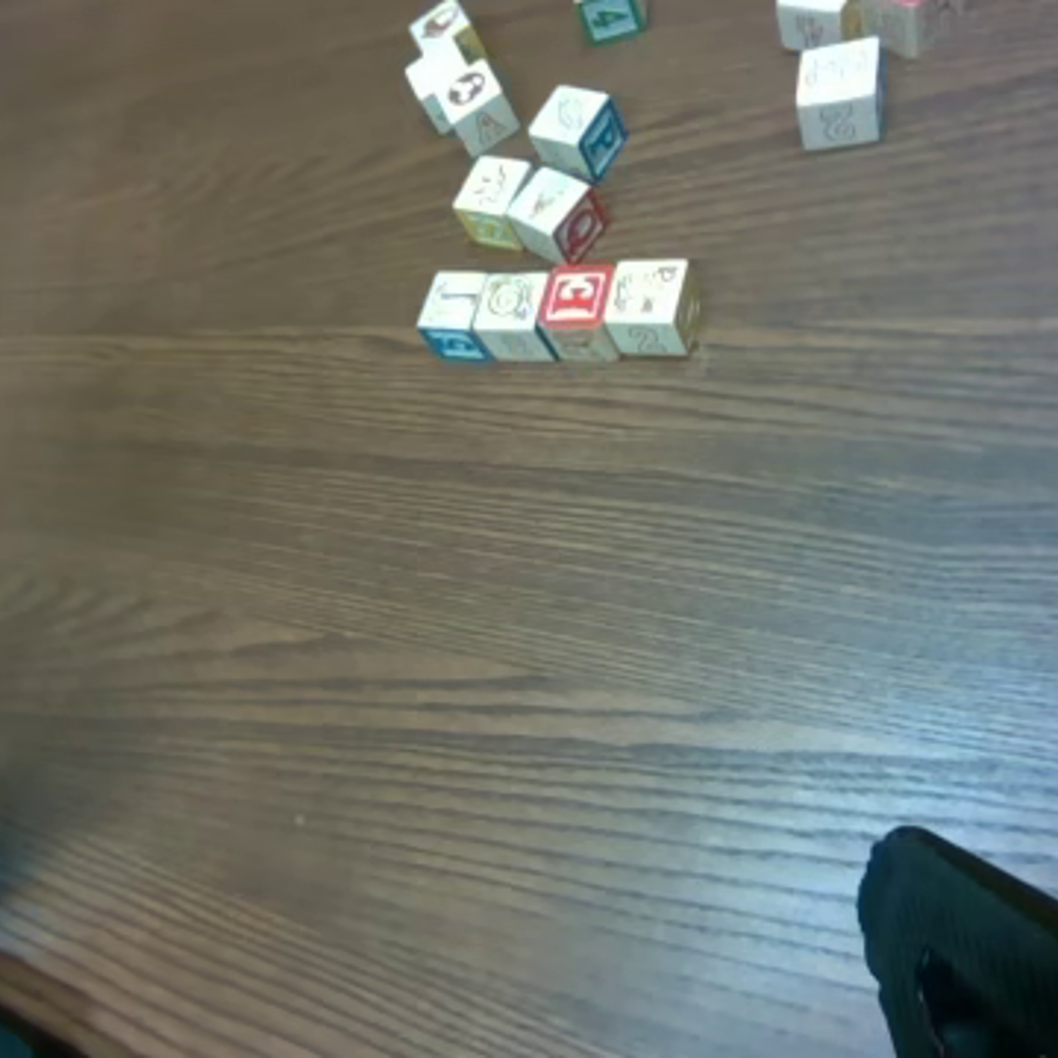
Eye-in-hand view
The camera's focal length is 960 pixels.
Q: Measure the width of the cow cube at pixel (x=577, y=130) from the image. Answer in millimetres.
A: around 41 mm
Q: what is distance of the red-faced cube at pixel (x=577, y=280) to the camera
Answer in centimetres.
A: around 41.2 cm
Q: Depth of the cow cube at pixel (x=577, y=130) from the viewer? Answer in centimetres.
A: around 44.5 cm
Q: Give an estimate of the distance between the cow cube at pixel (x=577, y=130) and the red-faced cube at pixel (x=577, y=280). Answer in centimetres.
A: around 8.6 cm
